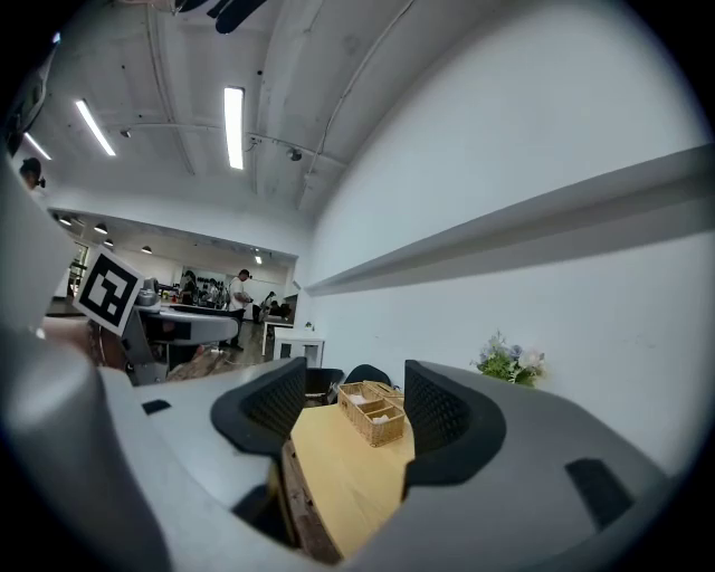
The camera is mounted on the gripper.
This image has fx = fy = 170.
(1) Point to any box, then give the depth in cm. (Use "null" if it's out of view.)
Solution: (374, 412), 47 cm
